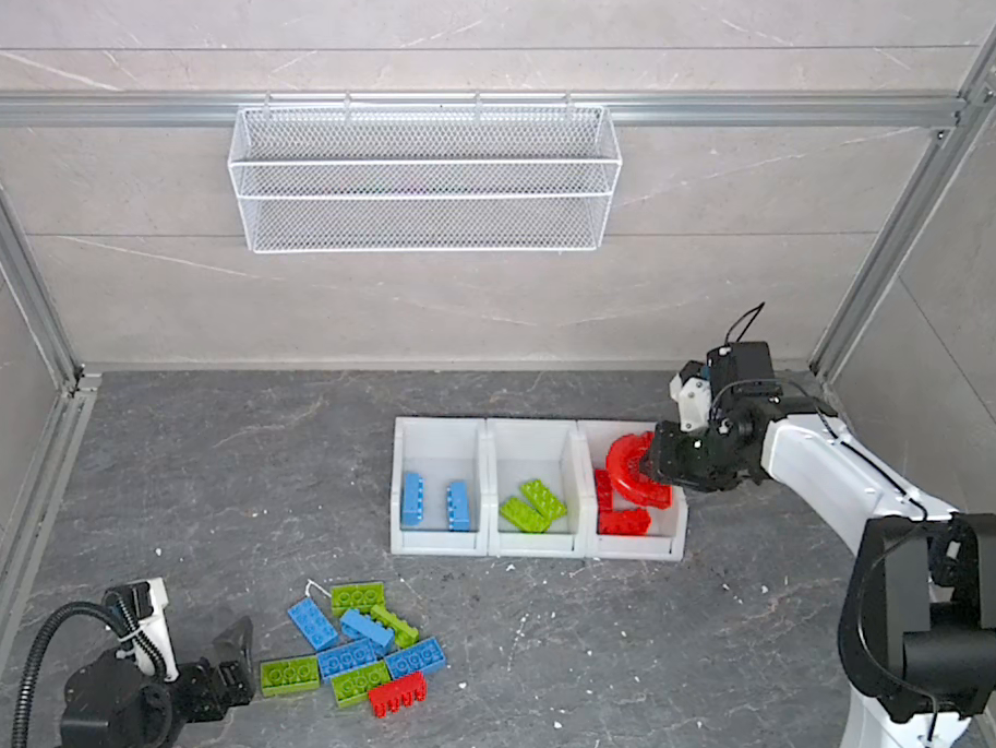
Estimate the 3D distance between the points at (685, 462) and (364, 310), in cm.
52.7
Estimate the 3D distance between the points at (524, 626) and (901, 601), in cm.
48.3
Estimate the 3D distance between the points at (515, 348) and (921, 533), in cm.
76.3
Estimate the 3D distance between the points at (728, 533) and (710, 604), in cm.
11.4
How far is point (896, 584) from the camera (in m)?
0.531
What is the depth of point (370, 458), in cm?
112.8
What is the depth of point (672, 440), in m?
0.902
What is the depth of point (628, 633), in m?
0.955
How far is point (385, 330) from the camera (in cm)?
122.7
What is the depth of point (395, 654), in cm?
92.0
